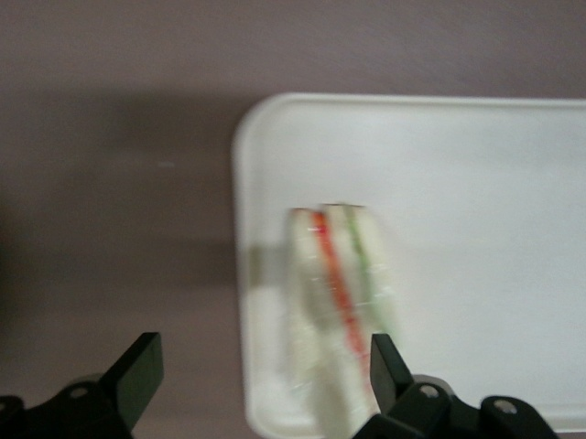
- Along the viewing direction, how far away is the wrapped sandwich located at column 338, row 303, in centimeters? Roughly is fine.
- roughly 22 centimeters
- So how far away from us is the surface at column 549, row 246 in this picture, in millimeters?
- roughly 247 millimeters
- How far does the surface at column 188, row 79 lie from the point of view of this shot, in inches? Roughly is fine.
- roughly 8 inches
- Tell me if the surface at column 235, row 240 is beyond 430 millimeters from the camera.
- no
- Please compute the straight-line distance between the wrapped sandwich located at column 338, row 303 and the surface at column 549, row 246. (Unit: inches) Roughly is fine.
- roughly 6 inches
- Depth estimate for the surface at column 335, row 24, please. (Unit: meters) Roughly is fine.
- roughly 0.19 meters
